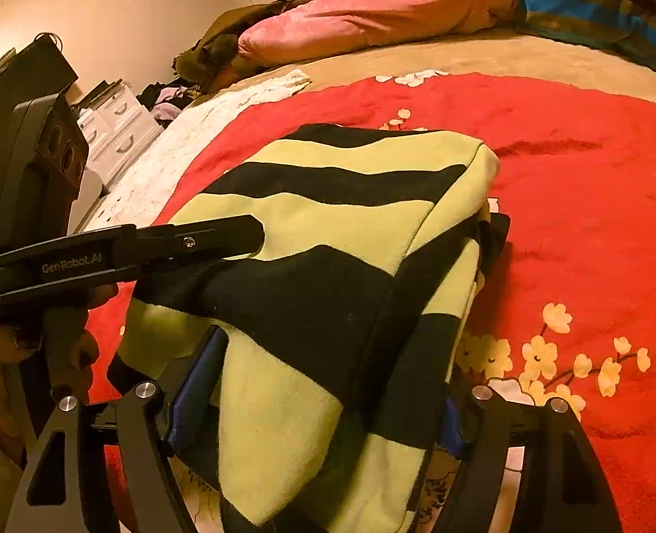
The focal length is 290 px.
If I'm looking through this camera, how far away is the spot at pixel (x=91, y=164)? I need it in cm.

112 cm

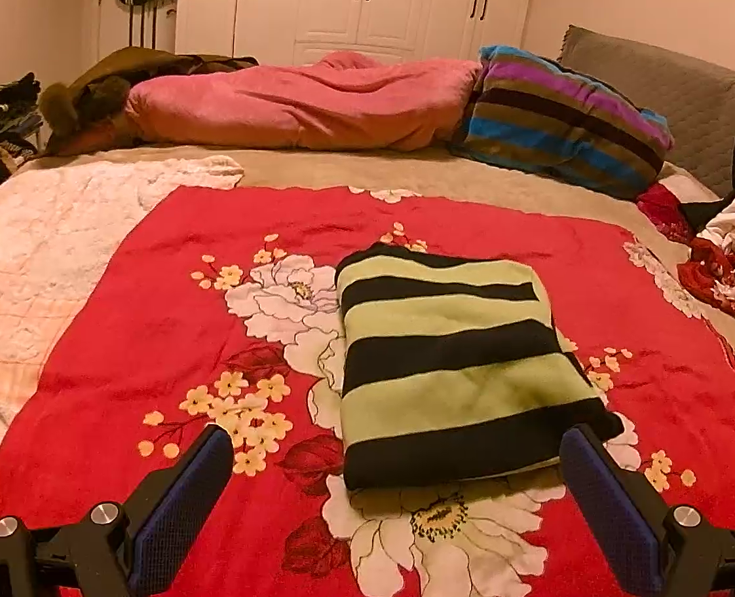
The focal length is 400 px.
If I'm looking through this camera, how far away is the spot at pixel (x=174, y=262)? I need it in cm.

45 cm

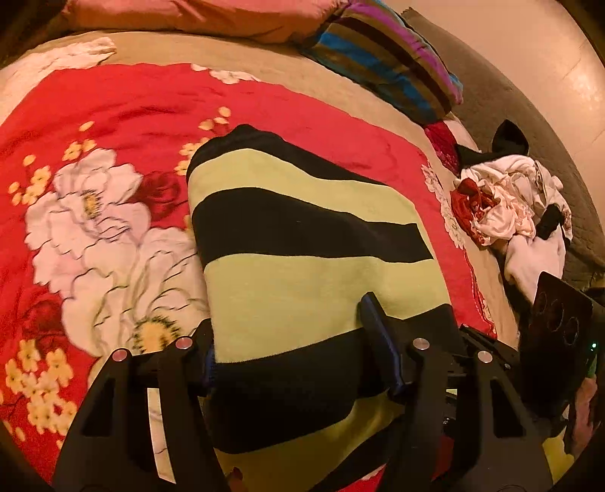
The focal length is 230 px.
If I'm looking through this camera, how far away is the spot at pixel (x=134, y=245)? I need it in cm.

15 cm

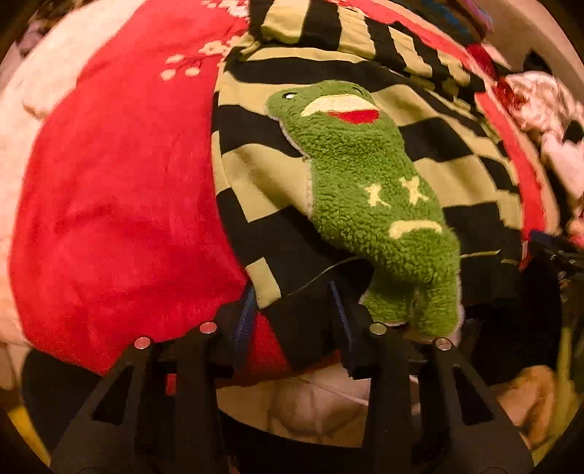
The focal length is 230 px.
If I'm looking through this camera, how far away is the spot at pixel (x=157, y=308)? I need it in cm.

10 cm

